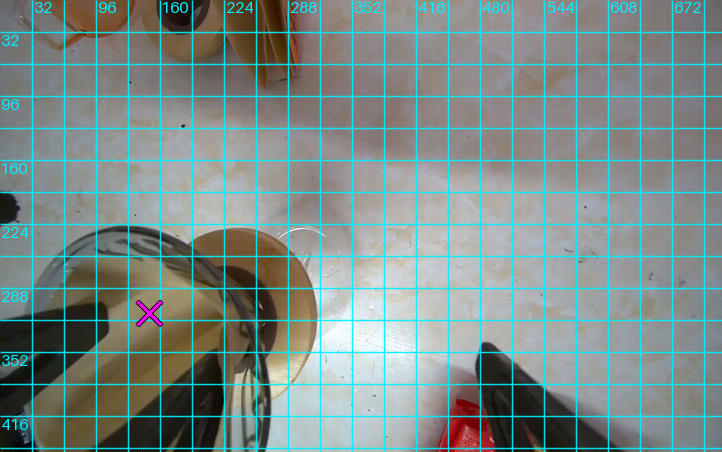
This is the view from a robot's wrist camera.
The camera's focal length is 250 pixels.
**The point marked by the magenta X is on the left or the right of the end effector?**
Left.

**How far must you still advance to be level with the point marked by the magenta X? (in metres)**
0.030 m.

